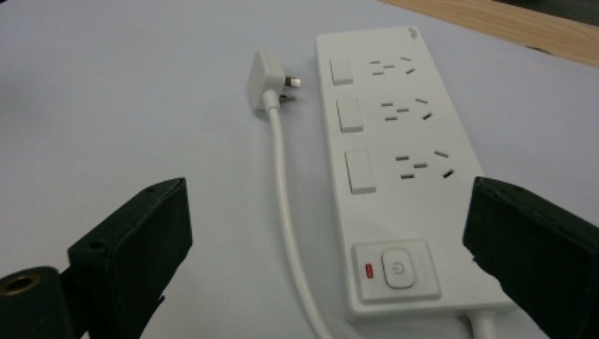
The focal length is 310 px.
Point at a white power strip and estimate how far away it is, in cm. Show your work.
Location: (406, 167)
Edges: (332, 182), (478, 164)
Size in pixels = sqrt((478 - 332)**2 + (182 - 164)**2) = 147 px
Physical size ~ 8.6 cm
Depth = focal length * physical size / size in pixels = 310 * 8.6 / 147 = 18.1 cm
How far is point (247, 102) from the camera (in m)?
0.26
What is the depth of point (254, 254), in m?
0.18
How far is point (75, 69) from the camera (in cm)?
29.7
